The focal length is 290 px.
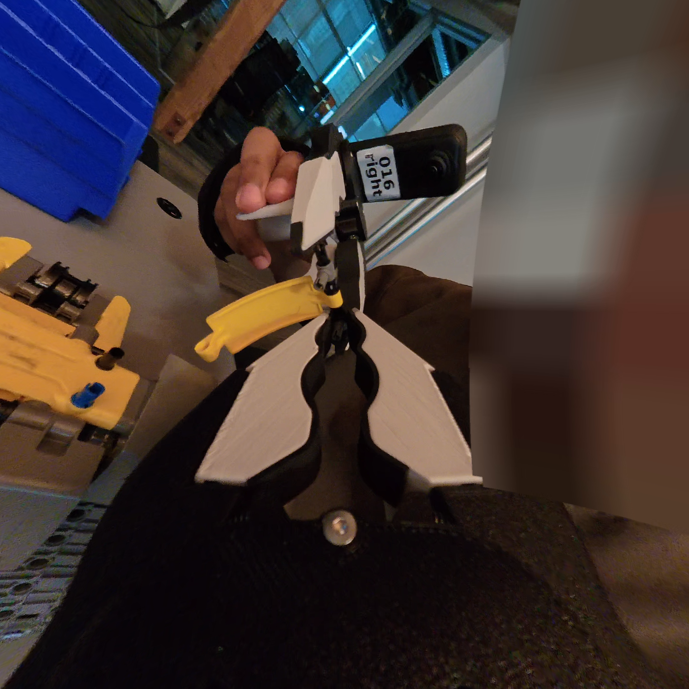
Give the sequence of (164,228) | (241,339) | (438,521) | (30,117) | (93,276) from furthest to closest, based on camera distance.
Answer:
(164,228) → (93,276) → (30,117) → (241,339) → (438,521)

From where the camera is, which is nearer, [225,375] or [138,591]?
[138,591]

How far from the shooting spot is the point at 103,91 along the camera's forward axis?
333mm

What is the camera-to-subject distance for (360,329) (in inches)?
4.74

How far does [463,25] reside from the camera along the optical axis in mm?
2480

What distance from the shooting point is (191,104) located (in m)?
2.073

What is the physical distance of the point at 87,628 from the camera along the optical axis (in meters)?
0.043

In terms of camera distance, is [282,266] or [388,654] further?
[282,266]

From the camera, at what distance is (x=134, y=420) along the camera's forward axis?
0.340 feet

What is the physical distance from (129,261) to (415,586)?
0.364 meters

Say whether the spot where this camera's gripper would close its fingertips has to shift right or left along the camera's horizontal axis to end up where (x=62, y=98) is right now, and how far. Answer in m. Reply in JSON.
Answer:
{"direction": "left", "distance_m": 0.191}

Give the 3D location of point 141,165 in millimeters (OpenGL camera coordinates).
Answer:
(-288, 255, -411)

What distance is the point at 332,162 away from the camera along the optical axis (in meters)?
0.158

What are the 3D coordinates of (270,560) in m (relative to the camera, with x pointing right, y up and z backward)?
(-0.012, -0.036, -0.048)

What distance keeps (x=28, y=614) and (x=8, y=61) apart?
0.300 m

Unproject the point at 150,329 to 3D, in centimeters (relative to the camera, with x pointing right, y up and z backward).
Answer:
(-18.2, 1.4, -27.2)

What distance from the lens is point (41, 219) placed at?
0.806 ft

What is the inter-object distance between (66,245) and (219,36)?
2.576 meters

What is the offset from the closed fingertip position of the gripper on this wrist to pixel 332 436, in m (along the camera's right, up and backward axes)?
(-0.012, -0.113, -0.156)

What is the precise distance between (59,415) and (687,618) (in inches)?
14.55

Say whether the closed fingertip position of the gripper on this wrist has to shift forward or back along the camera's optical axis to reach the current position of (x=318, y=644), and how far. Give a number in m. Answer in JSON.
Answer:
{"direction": "back", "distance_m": 0.113}

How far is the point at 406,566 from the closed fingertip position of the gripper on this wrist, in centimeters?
11.7

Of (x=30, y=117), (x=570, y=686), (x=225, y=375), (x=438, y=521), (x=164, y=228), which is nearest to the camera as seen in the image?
(x=570, y=686)

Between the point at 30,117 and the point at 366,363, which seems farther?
the point at 30,117

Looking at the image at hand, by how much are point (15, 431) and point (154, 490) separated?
1.99 inches

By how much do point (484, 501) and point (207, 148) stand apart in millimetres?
3658

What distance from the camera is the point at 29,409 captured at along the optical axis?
82mm
